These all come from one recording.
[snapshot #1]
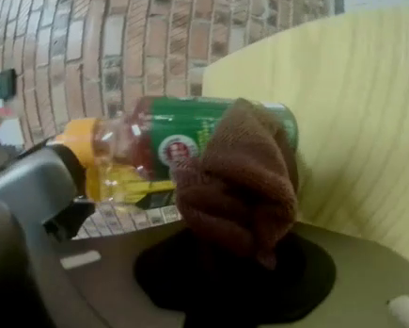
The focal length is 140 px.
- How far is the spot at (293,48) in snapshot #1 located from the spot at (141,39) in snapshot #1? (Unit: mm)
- 418mm
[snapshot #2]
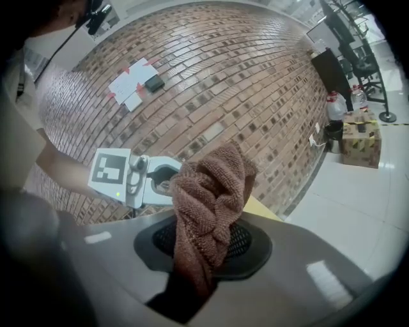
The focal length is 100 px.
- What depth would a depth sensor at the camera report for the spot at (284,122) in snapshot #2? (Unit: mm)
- 569mm
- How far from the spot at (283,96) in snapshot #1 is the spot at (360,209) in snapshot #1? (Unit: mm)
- 99mm
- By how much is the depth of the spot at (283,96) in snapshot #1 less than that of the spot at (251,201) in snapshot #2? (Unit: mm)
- 203mm
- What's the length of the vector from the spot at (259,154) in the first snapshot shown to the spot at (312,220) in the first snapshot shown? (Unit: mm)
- 74mm
